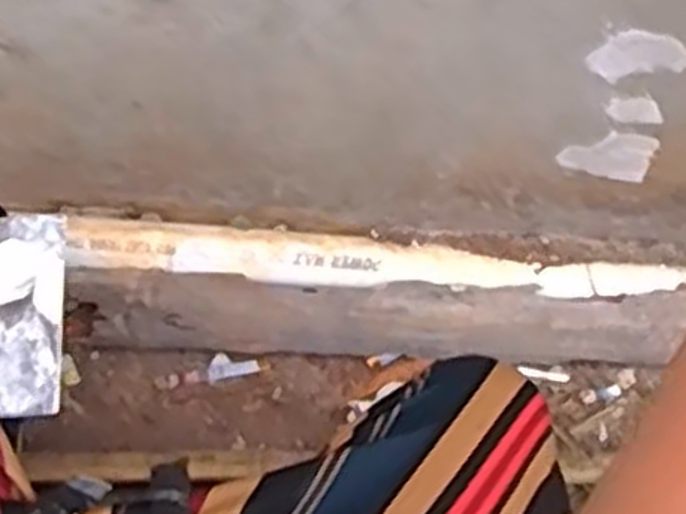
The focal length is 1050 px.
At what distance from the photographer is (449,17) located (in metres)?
0.58

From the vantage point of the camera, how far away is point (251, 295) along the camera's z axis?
84.1 cm

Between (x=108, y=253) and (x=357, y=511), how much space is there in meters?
0.33

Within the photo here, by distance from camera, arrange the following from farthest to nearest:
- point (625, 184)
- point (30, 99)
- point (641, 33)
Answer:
point (625, 184) > point (30, 99) > point (641, 33)

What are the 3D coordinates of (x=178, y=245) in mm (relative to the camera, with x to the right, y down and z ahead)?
(-133, -9, 847)

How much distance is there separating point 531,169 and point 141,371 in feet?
1.17

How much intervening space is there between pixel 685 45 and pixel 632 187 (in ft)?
0.63

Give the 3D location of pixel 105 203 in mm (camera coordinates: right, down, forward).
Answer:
(-193, -43, 847)

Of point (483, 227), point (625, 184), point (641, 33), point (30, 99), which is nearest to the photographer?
point (641, 33)

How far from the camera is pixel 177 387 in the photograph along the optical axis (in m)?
0.86

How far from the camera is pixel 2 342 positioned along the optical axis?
0.59 metres

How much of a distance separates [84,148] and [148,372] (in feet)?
0.68

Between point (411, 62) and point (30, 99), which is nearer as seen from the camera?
point (411, 62)

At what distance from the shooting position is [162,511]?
60.8 cm

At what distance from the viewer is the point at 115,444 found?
32.68 inches

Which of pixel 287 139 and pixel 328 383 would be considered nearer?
pixel 287 139

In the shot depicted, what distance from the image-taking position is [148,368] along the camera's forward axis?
2.844 ft

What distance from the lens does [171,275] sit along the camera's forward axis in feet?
2.75

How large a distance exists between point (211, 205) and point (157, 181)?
0.05m

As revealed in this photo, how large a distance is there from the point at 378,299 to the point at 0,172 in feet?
1.01

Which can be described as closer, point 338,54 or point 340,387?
point 338,54

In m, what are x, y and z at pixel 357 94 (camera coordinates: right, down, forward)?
(0.010, -0.104, 0.665)

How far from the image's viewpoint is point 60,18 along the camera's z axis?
1.966ft
